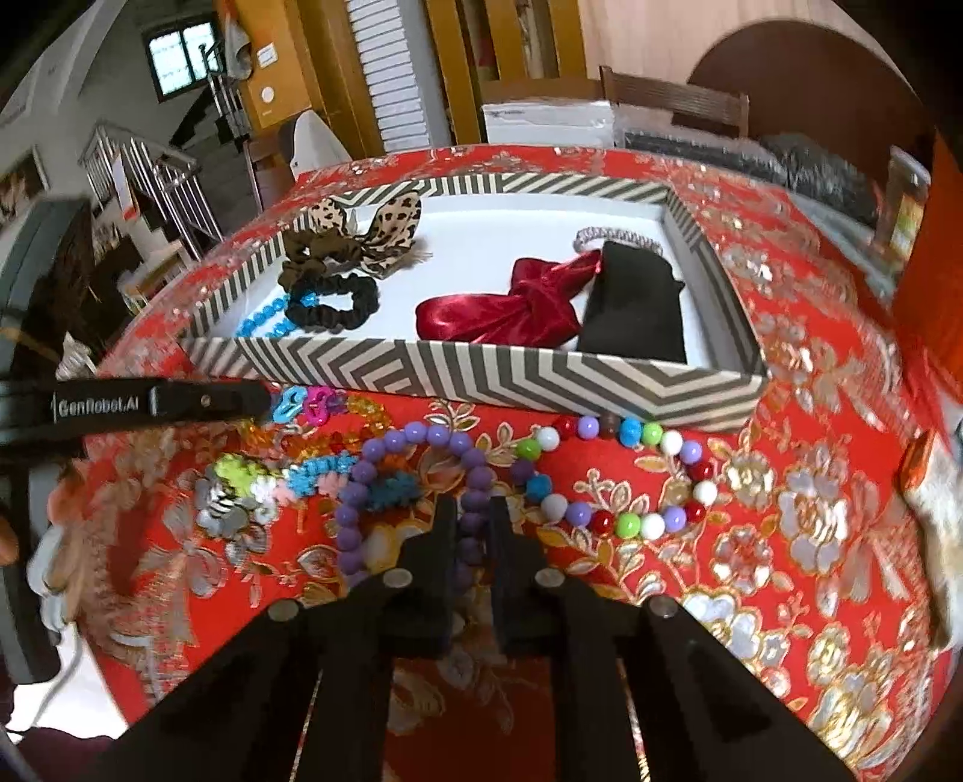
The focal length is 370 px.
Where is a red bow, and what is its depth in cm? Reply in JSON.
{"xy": [536, 316], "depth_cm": 15.6}
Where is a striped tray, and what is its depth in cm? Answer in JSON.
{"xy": [566, 381], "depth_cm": 13.3}
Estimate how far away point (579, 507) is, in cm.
12.0
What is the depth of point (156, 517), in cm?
15.0
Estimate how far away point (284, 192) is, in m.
1.071
